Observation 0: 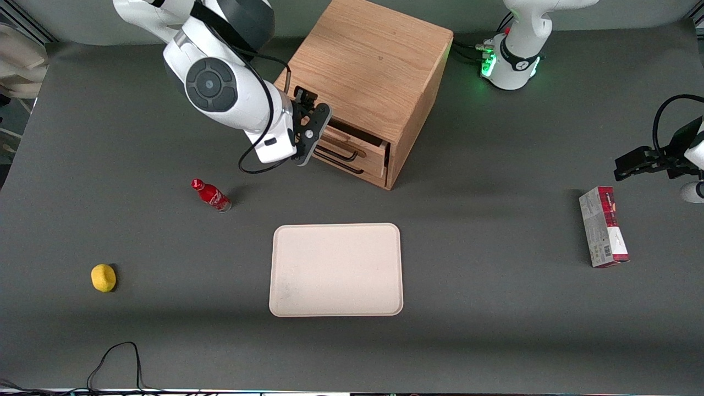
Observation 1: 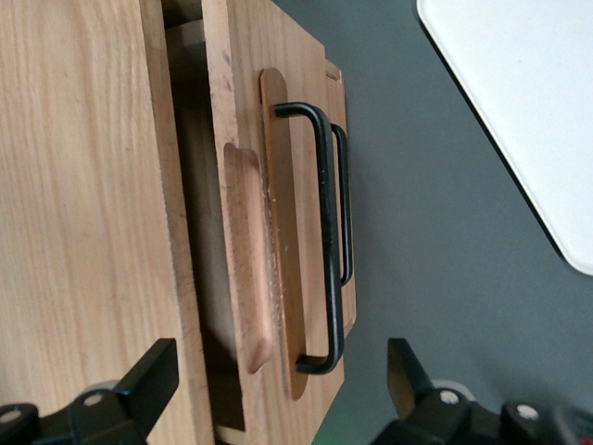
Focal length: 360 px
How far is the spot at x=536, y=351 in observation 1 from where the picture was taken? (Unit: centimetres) 43 cm
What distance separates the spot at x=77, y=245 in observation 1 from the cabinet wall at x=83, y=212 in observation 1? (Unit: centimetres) 2 cm
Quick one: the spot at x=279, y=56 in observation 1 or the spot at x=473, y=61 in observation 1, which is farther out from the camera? the spot at x=473, y=61 in observation 1
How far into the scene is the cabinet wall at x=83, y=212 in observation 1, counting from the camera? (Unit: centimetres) 22 cm
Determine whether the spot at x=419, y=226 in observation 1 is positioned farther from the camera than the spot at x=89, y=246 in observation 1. yes
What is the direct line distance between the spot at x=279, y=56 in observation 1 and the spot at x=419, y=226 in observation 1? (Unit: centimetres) 31 cm
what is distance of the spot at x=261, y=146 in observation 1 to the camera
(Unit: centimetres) 20 cm
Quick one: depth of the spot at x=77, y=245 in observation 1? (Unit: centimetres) 23 cm
